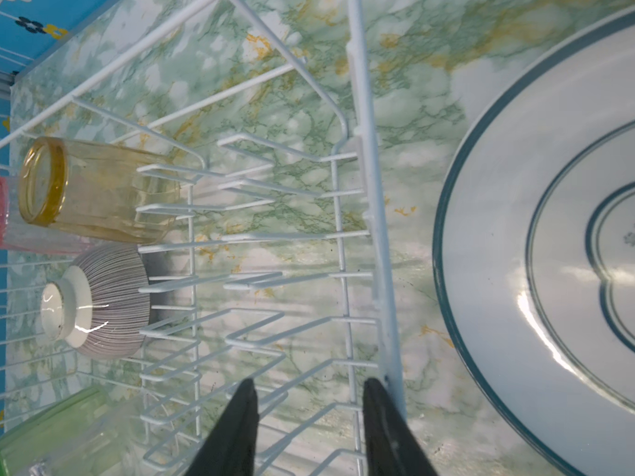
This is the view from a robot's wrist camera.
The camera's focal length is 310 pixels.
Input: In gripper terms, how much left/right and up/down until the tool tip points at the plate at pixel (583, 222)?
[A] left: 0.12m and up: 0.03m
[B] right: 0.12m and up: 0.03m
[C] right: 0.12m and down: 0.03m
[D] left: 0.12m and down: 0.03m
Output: B
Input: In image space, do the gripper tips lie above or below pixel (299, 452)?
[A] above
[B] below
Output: A
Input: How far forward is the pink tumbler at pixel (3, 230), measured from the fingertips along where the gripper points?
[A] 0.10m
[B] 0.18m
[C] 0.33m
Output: B
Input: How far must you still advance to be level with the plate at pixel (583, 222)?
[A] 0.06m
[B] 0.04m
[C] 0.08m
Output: A
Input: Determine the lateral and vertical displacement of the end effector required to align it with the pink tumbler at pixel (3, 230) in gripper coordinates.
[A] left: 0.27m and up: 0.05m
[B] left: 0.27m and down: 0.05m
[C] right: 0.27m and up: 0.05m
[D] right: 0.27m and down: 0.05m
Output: B
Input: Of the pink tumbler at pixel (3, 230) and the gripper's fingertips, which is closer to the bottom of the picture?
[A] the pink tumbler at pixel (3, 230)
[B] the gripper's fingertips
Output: B
